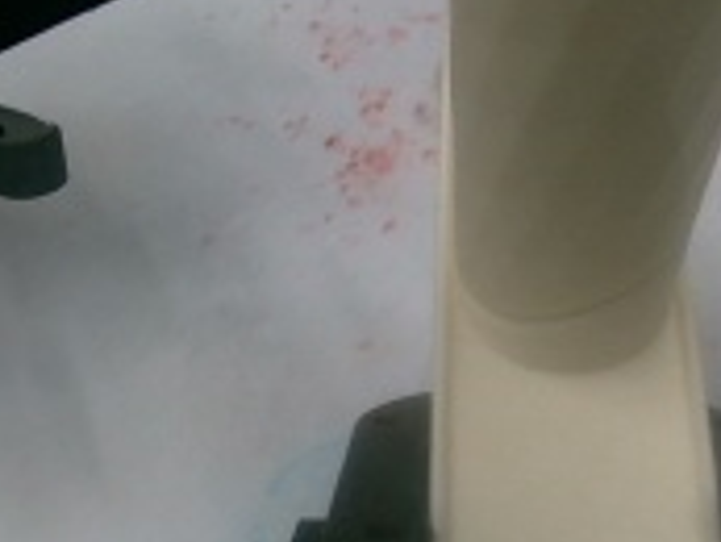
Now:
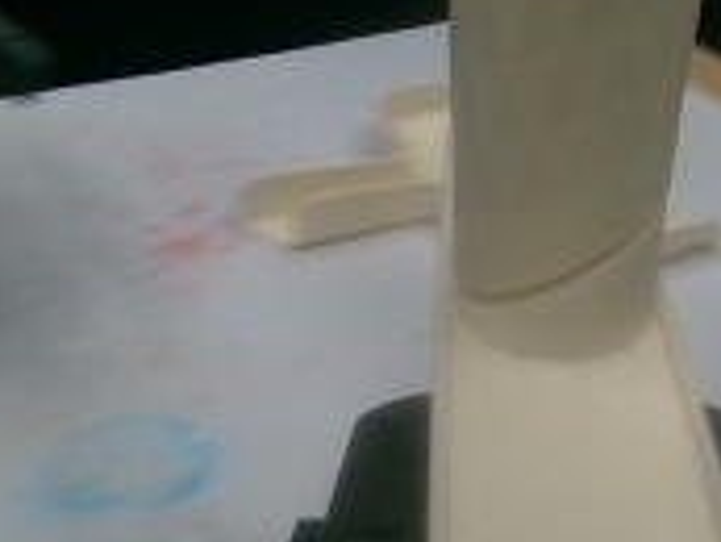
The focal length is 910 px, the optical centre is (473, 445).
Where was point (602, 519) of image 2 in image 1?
moved
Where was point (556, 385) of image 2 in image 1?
moved
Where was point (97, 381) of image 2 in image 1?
[294, 379]
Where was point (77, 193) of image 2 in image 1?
[243, 100]
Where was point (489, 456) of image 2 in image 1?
moved
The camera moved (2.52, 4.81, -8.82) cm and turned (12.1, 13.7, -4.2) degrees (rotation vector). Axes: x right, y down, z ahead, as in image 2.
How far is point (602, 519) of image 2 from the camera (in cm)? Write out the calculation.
Same point in image 1: it moved, so can't triangulate
Depth by eye ≈ 8.4 cm
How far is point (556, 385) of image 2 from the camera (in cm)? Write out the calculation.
Same point in image 1: it moved, so can't triangulate
Depth by eye ≈ 9.5 cm
